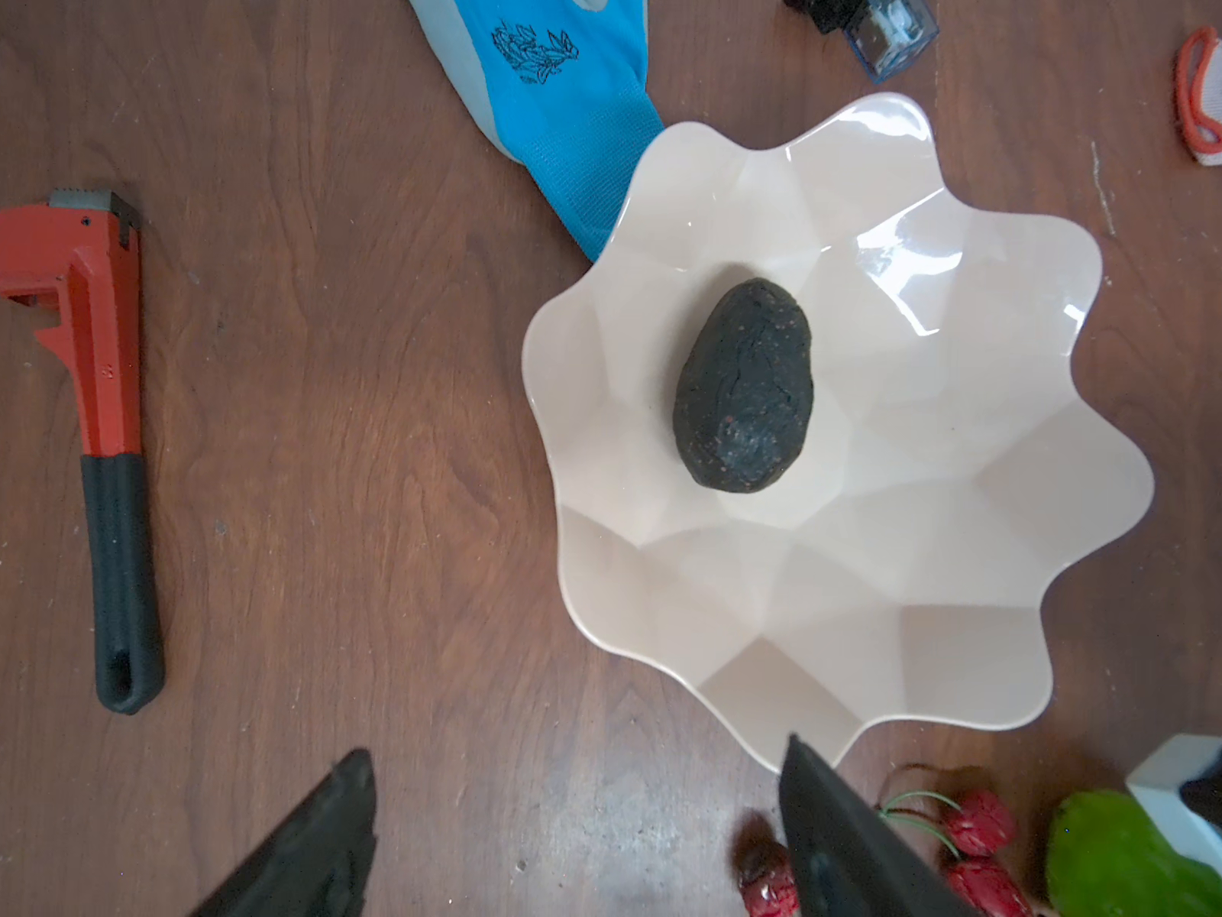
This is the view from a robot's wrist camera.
Operator: Held up at the same distance, which would hide a smaller area of the wall behind it, the fruit bowl located at (835, 600) or the dark bumpy avocado?
1) the dark bumpy avocado
2) the fruit bowl
Robot: 1)
Operator: Photographed from the same distance, which would take up fewer pixels in the image, the dark bumpy avocado or the fruit bowl located at (835, 600)?
1) the fruit bowl
2) the dark bumpy avocado
Robot: 2)
Operator: If the blue glove and the dark bumpy avocado swapped places, would the blue glove end up farther right in the picture?
1) yes
2) no
Robot: 1)
Operator: A curtain drawn across the picture starting from the left side would cover which first, the blue glove or the dark bumpy avocado?
1) the blue glove
2) the dark bumpy avocado
Robot: 1)
